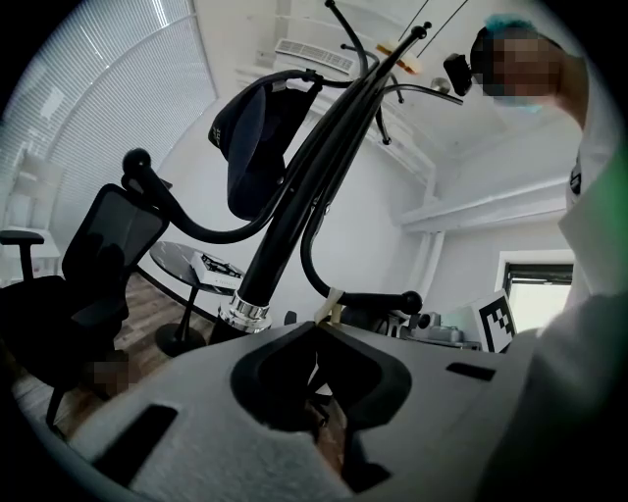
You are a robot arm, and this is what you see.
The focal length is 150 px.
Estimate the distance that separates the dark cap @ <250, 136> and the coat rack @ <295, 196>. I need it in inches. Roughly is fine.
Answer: 3 in
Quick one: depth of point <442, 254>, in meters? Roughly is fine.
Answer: 1.37 m
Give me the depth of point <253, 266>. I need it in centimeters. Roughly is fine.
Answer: 13 cm
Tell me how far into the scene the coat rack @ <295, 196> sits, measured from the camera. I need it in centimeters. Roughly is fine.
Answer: 13 cm
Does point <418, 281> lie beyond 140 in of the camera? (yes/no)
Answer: no
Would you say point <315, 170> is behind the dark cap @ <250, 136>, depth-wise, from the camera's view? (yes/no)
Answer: yes
